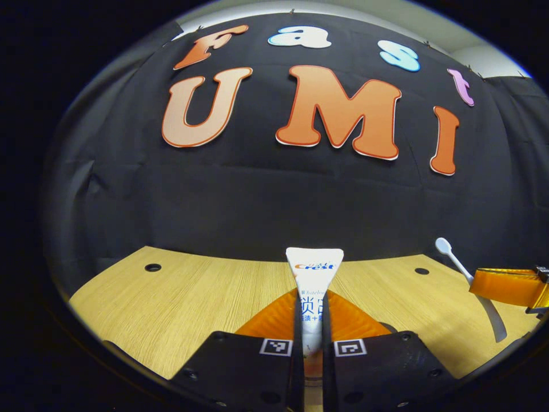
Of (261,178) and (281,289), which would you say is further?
(261,178)

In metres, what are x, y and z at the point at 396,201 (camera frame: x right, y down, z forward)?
(0.383, -0.018, 0.488)

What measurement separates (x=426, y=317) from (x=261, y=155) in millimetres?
628

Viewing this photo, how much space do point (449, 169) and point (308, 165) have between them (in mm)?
555

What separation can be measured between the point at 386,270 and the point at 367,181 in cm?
32.9

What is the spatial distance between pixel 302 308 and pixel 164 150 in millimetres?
635

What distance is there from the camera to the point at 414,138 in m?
0.43

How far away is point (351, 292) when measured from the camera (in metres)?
0.38

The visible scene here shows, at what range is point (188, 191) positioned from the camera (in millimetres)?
531

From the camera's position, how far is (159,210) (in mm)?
554

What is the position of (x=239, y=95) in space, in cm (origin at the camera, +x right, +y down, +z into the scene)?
(-12.3, -37.6, 45.8)

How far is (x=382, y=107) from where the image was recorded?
0.42 meters

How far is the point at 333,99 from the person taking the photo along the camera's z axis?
436 mm

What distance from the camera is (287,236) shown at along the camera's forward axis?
540mm

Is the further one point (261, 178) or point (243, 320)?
point (261, 178)

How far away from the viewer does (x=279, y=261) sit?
56.2 cm

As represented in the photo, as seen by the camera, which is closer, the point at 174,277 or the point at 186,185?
the point at 174,277
